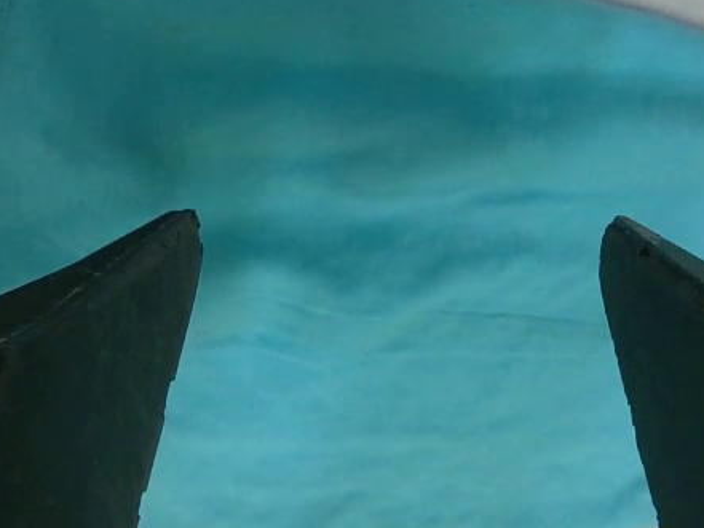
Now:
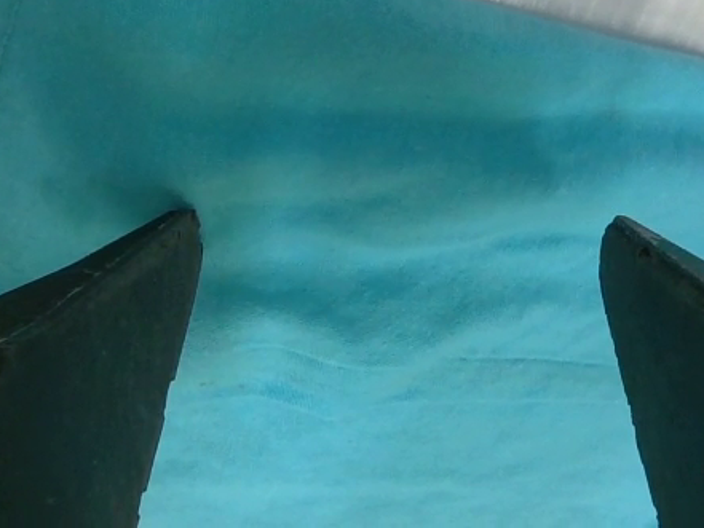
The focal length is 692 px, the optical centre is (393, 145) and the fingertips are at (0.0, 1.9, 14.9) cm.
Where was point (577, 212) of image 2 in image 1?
[553, 167]
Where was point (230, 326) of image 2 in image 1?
[225, 275]
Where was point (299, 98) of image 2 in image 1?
[289, 50]
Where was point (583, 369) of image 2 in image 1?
[561, 324]
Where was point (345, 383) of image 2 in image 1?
[334, 333]
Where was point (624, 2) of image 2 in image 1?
out of view
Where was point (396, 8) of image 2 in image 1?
out of view
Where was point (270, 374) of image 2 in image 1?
[262, 324]
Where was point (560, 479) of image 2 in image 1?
[541, 435]
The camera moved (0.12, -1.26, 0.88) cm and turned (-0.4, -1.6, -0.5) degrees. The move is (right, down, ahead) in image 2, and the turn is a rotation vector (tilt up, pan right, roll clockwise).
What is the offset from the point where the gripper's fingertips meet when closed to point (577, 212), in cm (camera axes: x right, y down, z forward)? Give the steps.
Match in image 1: (553, 167)
Lens distortion: small
Corrected for the turn = (553, 167) rotated by (0.4, 1.6, 0.5) degrees = (573, 164)
Parallax in y = 164 - 212 = -48 px
Pixels from centre = 164 - 145 = 19 px
Depth = (focal length * move down - pixels from centre * move ahead) / parallax = (692 * (-1.26) - 19 * 0.88) / (-48) = (-871.92 - 16.72) / (-48) = -888.64 / (-48) = 18.5 cm
Right of the camera = (x - centre x) * depth / focal length = (577 - 393) * 18.5 / 692 = 4.9 cm
Down from the camera = (y - centre y) * depth / focal length = (212 - 145) * 18.5 / 692 = 1.8 cm
Offset = (right, down, depth) - fingertips = (4.9, 1.8, 18.5) - (0.0, 1.9, 14.9) = (4.9, -0.1, 3.6) cm
Between the fingers? no
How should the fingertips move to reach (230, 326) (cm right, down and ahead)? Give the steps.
Match in image 1: (225, 275)
Lens distortion: small
Corrected for the turn = (225, 275) rotated by (0.4, 1.6, 0.5) degrees = (244, 268)
Parallax in y = 268 - 326 = -58 px
Pixels from centre = 268 - 145 = 123 px
Depth = (focal length * move down - pixels from centre * move ahead) / parallax = (692 * (-1.26) - 123 * 0.88) / (-58) = (-871.92 - 108.24) / (-58) = -980.16 / (-58) = 16.9 cm
Right of the camera = (x - centre x) * depth / focal length = (230 - 393) * 16.9 / 692 = -4.0 cm
Down from the camera = (y - centre y) * depth / focal length = (326 - 145) * 16.9 / 692 = 4.4 cm
Offset = (right, down, depth) - fingertips = (-4.0, 4.4, 16.9) - (0.0, 1.9, 14.9) = (-4.0, 2.5, 2.0) cm
Between the fingers? no
